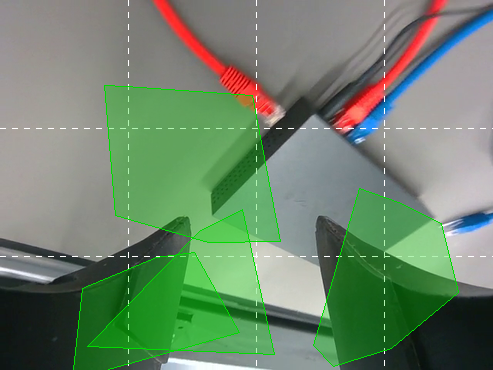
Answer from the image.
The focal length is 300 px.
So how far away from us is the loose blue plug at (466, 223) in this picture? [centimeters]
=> Approximately 29.5cm
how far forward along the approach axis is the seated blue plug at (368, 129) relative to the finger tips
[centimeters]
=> Approximately 7.3cm
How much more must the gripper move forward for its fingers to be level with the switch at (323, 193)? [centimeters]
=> Approximately 5.4cm
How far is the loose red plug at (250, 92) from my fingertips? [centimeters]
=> Approximately 7.6cm
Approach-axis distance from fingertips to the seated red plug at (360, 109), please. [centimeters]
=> Approximately 7.5cm
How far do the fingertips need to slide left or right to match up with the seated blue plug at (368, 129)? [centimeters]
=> Right by 7.5cm
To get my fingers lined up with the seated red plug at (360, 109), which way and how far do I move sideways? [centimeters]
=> Right by 6.7cm
